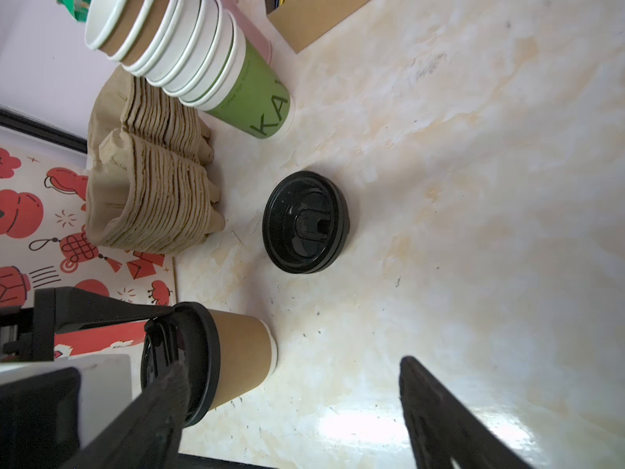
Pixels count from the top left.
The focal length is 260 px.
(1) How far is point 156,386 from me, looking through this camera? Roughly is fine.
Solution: 3 inches.
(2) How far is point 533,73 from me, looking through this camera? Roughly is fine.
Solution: 8 inches.
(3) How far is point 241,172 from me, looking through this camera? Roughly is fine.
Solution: 14 inches.
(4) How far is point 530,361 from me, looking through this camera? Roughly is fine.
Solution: 7 inches.
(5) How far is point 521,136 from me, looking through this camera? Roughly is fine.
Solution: 8 inches.
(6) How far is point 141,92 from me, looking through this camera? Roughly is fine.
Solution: 11 inches.
